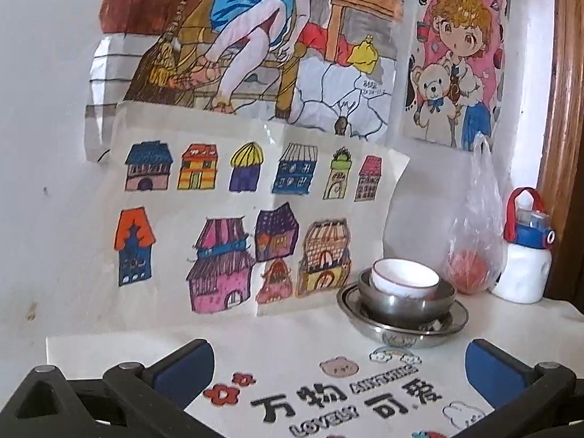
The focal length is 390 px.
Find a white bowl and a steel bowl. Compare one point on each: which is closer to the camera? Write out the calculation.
White bowl: pixel (406, 279), depth ≈ 49.9 cm
Steel bowl: pixel (388, 309), depth ≈ 45.2 cm
Comparison: 45.2 < 49.9
Closer: steel bowl
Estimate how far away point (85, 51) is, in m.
0.268
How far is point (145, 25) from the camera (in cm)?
29.0
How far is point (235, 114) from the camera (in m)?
0.383
